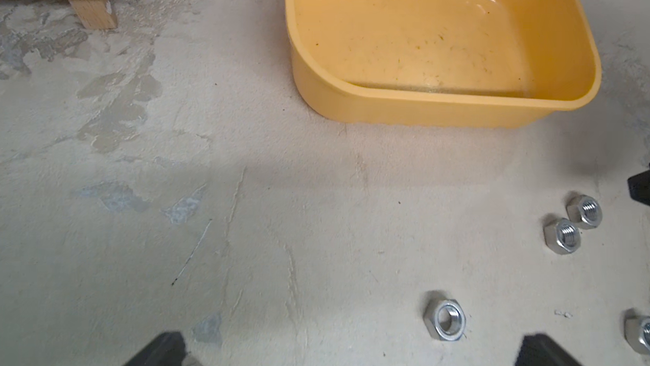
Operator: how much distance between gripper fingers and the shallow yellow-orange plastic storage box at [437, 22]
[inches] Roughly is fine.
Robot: About 11 in from the shallow yellow-orange plastic storage box at [437, 22].
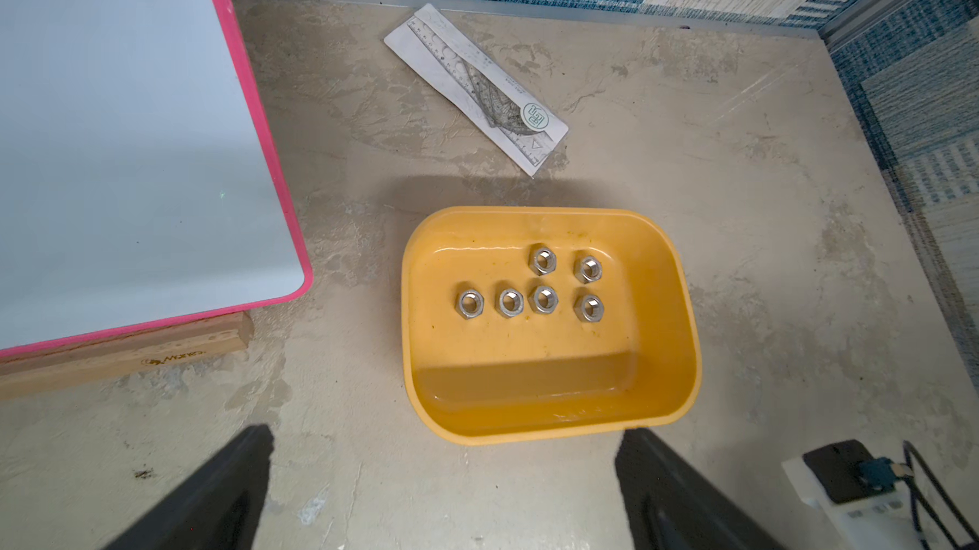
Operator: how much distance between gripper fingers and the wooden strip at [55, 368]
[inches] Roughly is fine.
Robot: About 11 in from the wooden strip at [55, 368].
